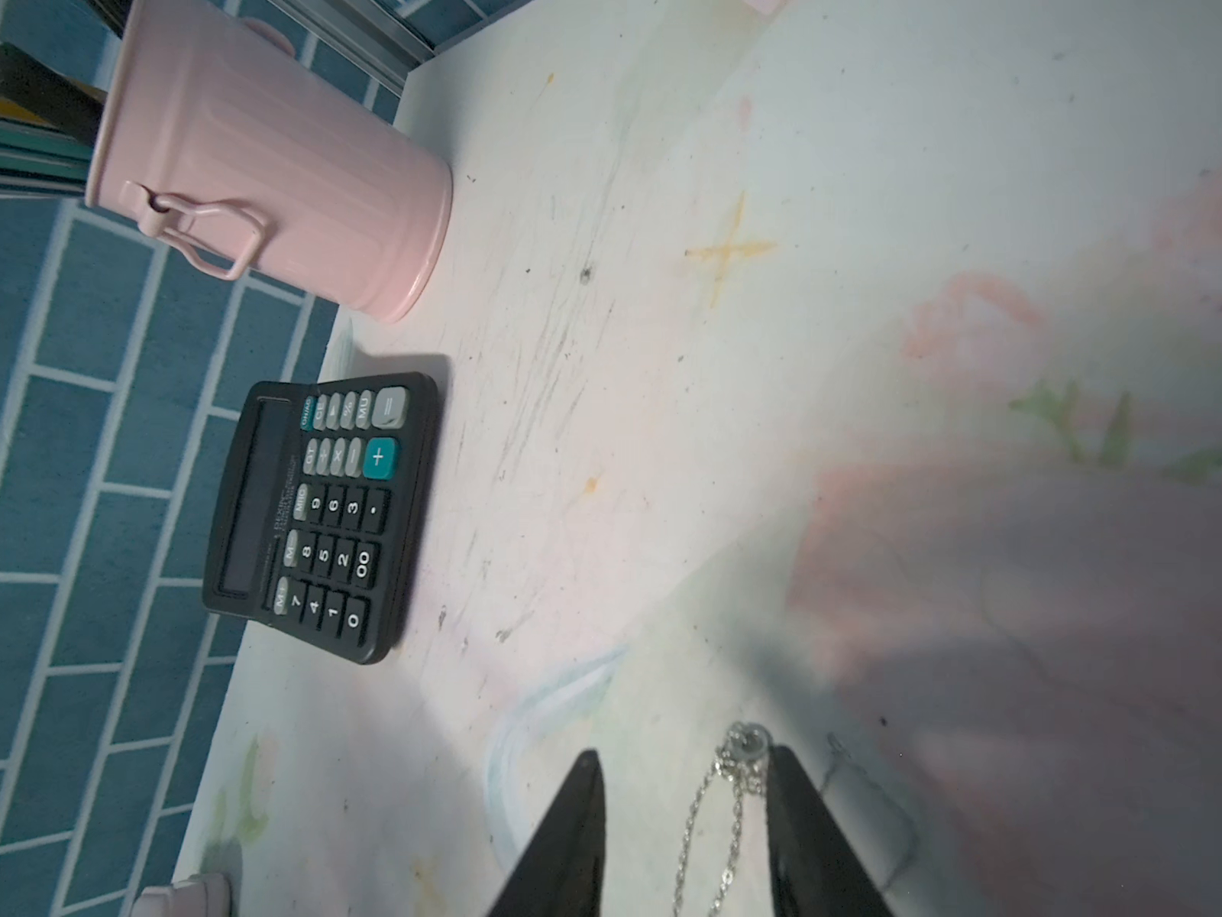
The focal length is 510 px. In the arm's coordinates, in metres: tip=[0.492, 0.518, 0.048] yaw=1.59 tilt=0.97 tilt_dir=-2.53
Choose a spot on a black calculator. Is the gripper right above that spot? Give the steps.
Black calculator: pixel (324, 479)
Spot straight below the gripper: (746, 749)
Error right in the image ≈ -0.217 m
Error up in the image ≈ 0.090 m
Image right, in the arm's axes = (cos(yaw), sin(yaw)) = (cos(1.59), sin(1.59)) = (-0.019, 1.000)
Image up, in the arm's axes = (-sin(yaw), cos(yaw)) = (-1.000, -0.019)
Move = error right × image right + error up × image up = -0.217 × (-0.019, 1.000) + 0.090 × (-1.000, -0.019) = (-0.086, -0.219) m
New position = tip + move = (0.492, 0.518) + (-0.086, -0.219) = (0.406, 0.299) m
Length of the move = √((-0.086)² + (-0.219)²) = 0.235 m
Lined up (within 0.02 m)? 0.235 ≥ 0.02, so no
